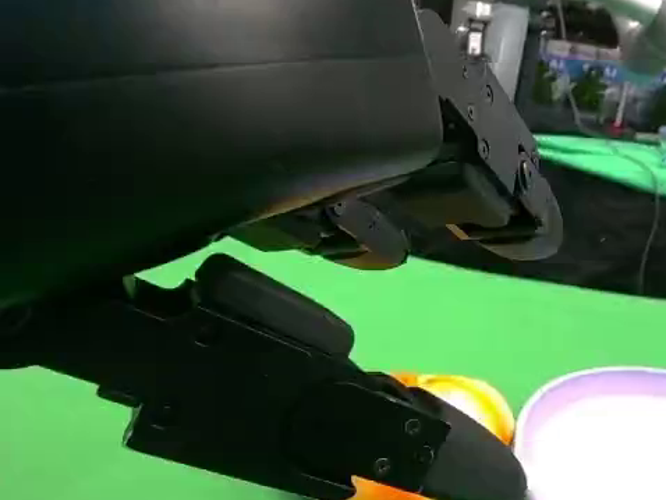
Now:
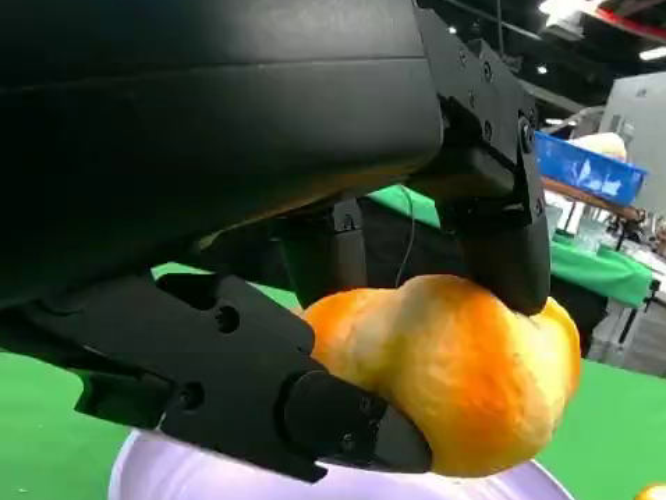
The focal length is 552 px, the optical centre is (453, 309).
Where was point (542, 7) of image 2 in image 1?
out of view
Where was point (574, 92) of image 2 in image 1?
out of view
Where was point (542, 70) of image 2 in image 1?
out of view
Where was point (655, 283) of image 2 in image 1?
out of view
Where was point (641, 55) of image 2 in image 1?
out of view
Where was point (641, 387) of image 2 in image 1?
out of view
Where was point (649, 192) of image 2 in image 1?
out of view
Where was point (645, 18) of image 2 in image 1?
out of view
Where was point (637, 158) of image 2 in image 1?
out of view
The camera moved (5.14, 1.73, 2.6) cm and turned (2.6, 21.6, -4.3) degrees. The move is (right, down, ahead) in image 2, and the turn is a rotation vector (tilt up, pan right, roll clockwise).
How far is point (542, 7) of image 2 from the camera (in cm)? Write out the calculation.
Match in image 1: out of view, so can't triangulate
Depth by eye ~ 559.8 cm
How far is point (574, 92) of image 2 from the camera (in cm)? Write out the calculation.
Match in image 1: out of view, so can't triangulate
Depth by eye ~ 612.2 cm
